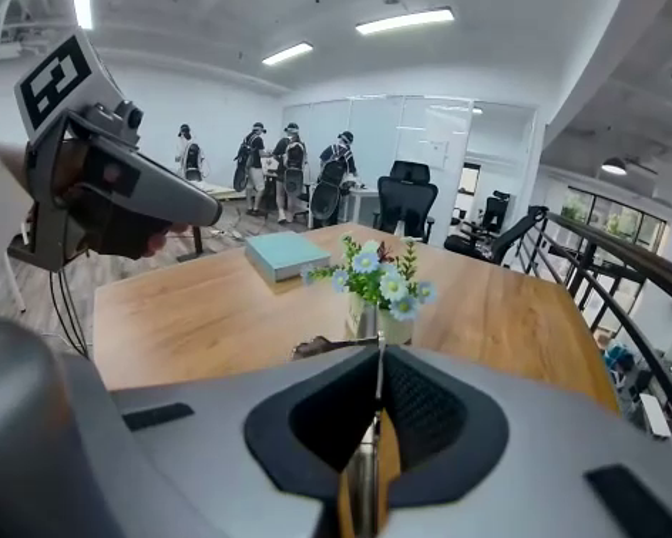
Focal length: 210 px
(1) Estimate depth: the surface at x=396, y=86.
Solution: approximately 2.46 m
(2) Determine whether the surface at x=333, y=148 or the surface at x=368, y=151 is closer to the camera.
Solution: the surface at x=333, y=148
(3) Depth reading at the surface at x=339, y=244?
Solution: approximately 0.72 m
(4) What's the camera depth reading for the surface at x=373, y=158?
Solution: approximately 3.09 m
(5) Taking depth into account, what's the distance between the surface at x=333, y=148 and the surface at x=396, y=86?
Solution: approximately 1.58 m
(6) Where along the depth axis is the surface at x=528, y=320, counting from the camera?
Solution: approximately 0.36 m
